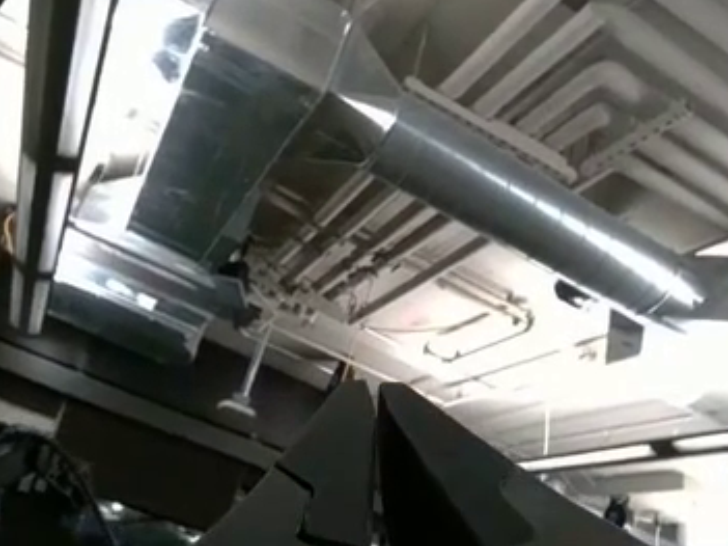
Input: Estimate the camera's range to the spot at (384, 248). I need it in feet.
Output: 10.1
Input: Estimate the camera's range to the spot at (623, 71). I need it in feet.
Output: 6.8
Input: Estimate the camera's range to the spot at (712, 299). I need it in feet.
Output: 7.9
